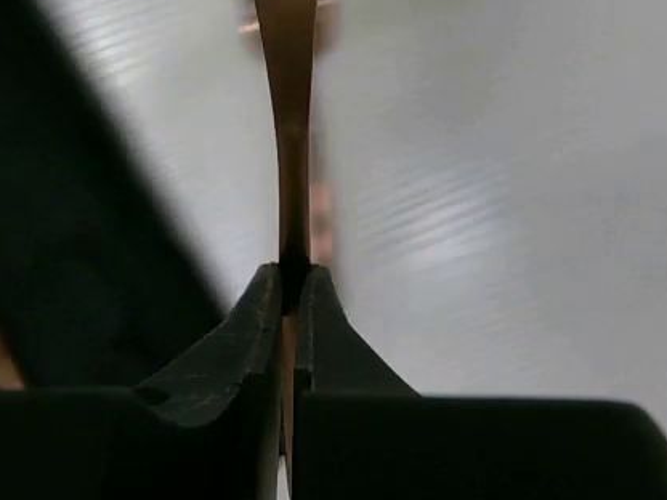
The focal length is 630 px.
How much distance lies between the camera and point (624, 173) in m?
0.243

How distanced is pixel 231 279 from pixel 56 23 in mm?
105

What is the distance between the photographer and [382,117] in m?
0.219

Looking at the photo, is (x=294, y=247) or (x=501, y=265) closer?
(x=294, y=247)

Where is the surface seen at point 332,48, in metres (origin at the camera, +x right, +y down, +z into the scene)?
(0.000, -0.067, 0.206)

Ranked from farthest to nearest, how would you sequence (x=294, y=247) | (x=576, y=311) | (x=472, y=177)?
1. (x=576, y=311)
2. (x=472, y=177)
3. (x=294, y=247)

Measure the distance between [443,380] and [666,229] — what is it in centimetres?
10.9

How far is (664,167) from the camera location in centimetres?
24.5

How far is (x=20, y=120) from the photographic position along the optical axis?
0.633 ft

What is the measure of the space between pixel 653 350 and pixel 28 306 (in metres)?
0.255

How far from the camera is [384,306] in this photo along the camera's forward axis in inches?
9.83

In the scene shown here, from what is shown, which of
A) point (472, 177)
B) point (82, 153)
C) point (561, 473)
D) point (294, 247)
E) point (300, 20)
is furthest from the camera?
point (472, 177)

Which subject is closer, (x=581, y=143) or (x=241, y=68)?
(x=241, y=68)

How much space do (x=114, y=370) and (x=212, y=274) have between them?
49mm

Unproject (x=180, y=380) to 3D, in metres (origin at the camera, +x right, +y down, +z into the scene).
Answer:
(-0.020, 0.017, 0.083)

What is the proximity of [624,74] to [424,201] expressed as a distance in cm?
8.6

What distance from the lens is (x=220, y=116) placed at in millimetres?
209

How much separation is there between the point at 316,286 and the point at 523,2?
0.141 meters

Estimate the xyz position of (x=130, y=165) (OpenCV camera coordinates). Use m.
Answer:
(-0.069, -0.029, 0.211)

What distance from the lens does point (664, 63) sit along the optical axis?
0.227 m

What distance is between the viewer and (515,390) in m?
0.277

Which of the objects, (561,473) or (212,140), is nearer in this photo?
(561,473)

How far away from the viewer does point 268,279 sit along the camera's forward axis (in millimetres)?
132
